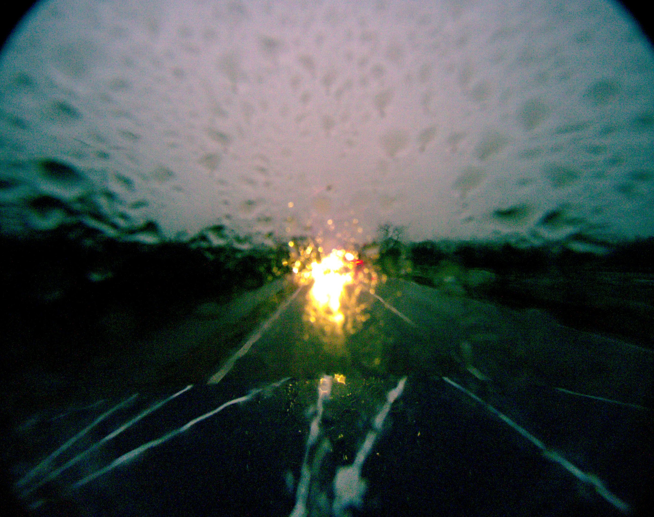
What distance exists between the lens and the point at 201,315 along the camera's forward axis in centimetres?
804

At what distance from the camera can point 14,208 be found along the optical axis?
71.7 feet

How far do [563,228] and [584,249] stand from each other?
4.30 m

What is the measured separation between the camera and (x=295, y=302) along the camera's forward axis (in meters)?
8.99

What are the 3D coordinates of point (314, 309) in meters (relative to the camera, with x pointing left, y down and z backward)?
(0.46, 1.62, -7.66)

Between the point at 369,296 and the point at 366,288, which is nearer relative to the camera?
the point at 369,296

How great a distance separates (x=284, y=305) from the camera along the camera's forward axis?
8.37 metres

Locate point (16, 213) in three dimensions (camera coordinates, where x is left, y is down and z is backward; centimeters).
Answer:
(2678, -411, -1972)

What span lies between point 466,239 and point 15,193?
84.5m

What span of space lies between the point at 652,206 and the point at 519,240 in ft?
213

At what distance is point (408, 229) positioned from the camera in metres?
54.5

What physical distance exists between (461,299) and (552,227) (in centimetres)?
4371

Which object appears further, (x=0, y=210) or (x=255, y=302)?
(x=0, y=210)

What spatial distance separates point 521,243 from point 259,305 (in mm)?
62911

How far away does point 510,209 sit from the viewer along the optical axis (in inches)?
72.0

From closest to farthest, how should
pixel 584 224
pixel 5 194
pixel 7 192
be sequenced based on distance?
pixel 7 192, pixel 5 194, pixel 584 224

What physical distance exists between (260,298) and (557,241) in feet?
164

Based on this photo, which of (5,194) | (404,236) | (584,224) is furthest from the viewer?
(404,236)

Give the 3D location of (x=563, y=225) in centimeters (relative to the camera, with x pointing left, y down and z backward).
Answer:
(-3703, -557, -3617)

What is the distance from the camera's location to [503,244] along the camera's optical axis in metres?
54.3

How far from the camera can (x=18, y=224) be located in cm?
2140

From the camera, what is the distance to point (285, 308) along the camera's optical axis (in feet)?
26.6

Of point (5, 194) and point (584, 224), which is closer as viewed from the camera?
point (5, 194)
